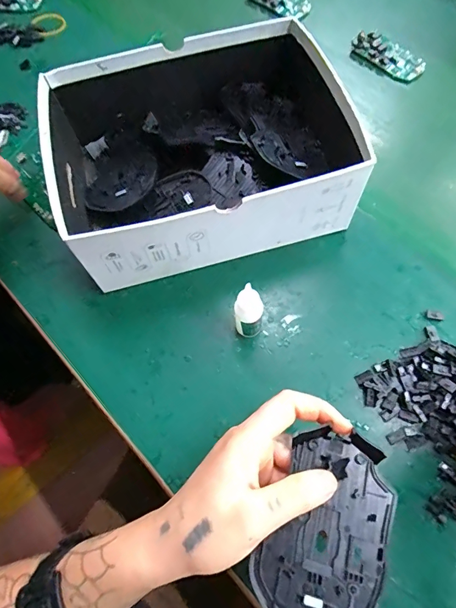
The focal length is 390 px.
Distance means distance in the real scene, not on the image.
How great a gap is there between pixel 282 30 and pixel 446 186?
0.223 meters

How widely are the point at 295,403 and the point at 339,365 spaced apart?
0.087m

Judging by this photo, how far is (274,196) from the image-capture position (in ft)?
0.951

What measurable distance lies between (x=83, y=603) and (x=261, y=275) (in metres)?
0.267

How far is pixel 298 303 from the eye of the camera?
34.4 centimetres

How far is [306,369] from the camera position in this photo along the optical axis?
1.060 ft

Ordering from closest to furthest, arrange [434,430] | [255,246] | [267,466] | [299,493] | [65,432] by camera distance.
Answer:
[299,493] < [267,466] < [434,430] < [255,246] < [65,432]

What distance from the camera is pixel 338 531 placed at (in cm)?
23.2

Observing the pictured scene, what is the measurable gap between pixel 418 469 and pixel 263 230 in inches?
8.64

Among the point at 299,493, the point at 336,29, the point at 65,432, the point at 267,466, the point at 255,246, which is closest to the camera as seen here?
the point at 299,493

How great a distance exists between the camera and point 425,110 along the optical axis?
447 mm

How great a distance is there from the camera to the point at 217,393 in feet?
1.041

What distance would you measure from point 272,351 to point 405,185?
8.93 inches

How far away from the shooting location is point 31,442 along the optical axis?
37.52 inches

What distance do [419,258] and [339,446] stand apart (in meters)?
0.201

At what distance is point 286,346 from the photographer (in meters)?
0.332

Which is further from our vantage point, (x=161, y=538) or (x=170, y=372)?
(x=170, y=372)

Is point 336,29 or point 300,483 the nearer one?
point 300,483

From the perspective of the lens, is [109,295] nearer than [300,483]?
No

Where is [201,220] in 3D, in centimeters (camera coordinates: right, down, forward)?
(-1.9, -6.2, 29.0)

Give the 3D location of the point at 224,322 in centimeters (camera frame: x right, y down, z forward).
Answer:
(-0.3, 1.6, 33.9)

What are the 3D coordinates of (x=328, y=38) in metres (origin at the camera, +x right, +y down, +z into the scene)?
(0.129, -0.342, 0.501)

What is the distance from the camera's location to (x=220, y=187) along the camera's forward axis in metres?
0.365
